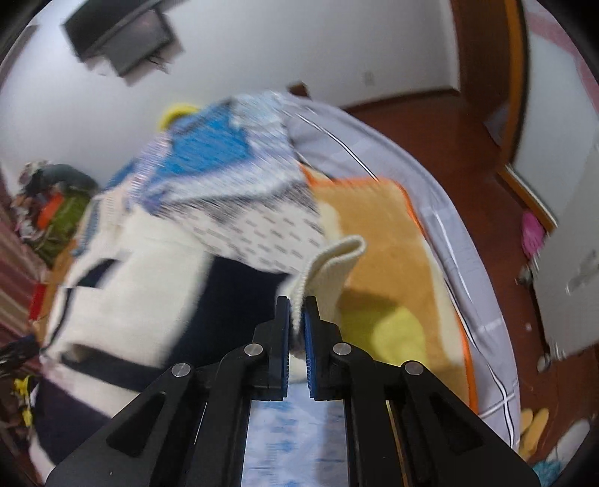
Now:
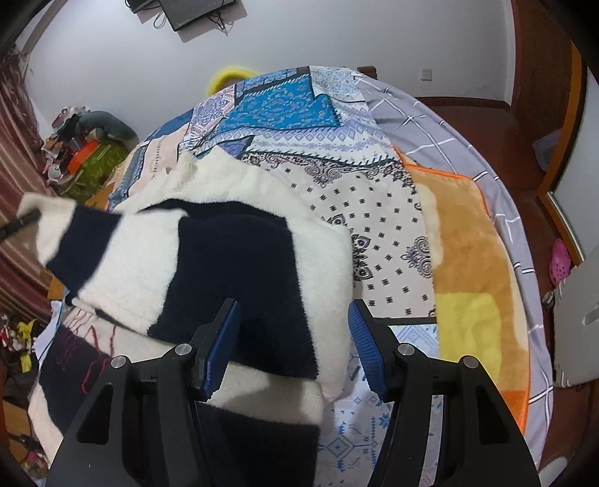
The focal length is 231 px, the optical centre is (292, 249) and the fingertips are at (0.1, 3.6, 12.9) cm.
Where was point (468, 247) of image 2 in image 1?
[377, 260]
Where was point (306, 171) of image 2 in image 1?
[208, 213]
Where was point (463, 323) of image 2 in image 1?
[376, 343]
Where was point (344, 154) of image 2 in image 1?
[248, 187]
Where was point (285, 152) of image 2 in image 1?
[194, 197]
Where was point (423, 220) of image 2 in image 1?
[323, 241]
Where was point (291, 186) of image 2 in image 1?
[194, 232]
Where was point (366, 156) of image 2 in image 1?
[268, 184]
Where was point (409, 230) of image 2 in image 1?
[305, 255]
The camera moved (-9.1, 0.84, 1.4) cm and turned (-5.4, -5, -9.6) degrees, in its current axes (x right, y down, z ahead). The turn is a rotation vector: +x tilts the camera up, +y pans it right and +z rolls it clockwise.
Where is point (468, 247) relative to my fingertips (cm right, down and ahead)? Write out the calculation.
In image 1: (377, 260)
Lens distortion: too large to triangulate
Depth ≈ 20.2 cm
Right of the camera ≈ 19.6 cm
Down from the camera ≈ -0.2 cm
Offset = (right, down, depth) - fingertips = (19.6, -0.2, 20.2) - (0.1, 3.6, 12.9) = (19.5, -3.8, 7.3) cm
Between the fingers? no
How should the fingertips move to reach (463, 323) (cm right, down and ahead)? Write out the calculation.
In image 1: (376, 343)
Lens distortion: too large to triangulate
Depth ≈ 17.3 cm
Right of the camera ≈ 16.8 cm
Down from the camera ≈ 7.3 cm
Offset = (right, down, depth) - fingertips = (16.8, 7.3, 17.3) - (0.1, 3.6, 12.9) = (16.7, 3.7, 4.4) cm
Between the fingers? no
